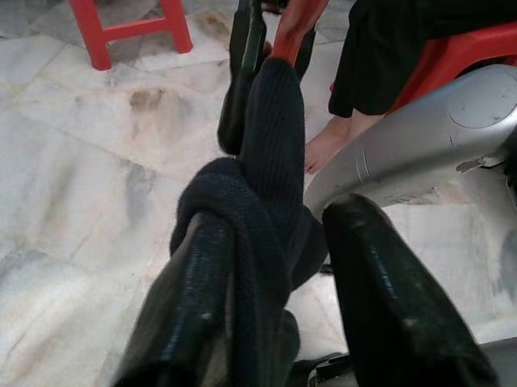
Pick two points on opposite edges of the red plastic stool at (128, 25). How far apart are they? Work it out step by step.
Real span: about 31.5 cm
Endpoints: (82, 35), (184, 14)
Span in pixels = sqrt((184 - 82)^2 + (35 - 14)^2) = 104 px
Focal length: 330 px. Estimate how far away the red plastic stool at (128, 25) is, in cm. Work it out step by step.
Distance from the camera = focal length * real span / span in pixels = 330 * 31.5 / 104 = 100.0 cm
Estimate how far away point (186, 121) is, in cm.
102.6
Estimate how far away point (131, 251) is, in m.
0.835
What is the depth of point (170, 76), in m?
1.098
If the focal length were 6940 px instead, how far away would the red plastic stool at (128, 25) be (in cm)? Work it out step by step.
Distance from the camera = focal length * real span / span in pixels = 6940 * 31.5 / 104 = 2102.0 cm
